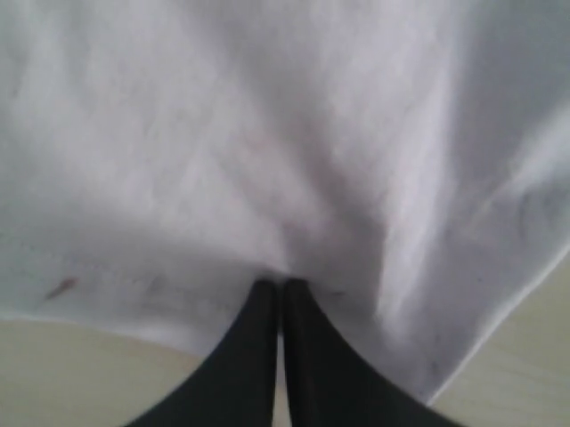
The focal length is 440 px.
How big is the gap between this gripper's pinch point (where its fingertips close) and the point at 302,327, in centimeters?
3.1

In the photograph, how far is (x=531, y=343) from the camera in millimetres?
131

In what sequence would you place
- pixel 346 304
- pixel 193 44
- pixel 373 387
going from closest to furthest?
pixel 373 387, pixel 193 44, pixel 346 304

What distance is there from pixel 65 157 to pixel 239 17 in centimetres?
5.1

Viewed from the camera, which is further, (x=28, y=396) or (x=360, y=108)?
(x=28, y=396)

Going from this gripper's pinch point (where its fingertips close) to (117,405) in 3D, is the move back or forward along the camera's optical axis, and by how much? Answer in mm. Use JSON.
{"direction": "forward", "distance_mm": 26}

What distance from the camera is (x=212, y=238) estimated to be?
0.111m

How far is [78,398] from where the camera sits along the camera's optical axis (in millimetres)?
144

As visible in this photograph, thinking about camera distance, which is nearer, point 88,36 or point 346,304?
point 88,36

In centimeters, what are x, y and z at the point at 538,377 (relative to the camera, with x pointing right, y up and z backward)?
(8.0, -5.7, -13.9)

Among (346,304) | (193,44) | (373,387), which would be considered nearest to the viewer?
(373,387)

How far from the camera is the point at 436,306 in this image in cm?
11.9

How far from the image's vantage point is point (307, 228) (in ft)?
0.361

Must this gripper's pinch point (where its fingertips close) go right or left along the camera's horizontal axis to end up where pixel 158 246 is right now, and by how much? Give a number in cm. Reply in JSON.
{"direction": "left", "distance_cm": 3.4}

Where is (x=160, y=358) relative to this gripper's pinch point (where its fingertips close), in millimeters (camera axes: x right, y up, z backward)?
(-39, -16, -15)

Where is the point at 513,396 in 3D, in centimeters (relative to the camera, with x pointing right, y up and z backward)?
(7.4, -6.5, -14.3)

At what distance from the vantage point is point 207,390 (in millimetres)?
69

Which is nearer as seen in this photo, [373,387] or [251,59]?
[373,387]

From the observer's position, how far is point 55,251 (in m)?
0.114

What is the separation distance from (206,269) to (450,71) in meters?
0.076

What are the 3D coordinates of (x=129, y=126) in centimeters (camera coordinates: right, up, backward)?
(-3.4, 1.5, -9.8)

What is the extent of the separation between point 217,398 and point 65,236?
0.067 metres

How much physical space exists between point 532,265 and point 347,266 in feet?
0.148

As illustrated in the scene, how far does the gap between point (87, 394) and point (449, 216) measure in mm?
125

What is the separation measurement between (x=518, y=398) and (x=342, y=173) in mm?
103

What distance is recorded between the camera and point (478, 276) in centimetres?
11.4

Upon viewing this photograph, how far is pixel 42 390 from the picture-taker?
5.61 inches
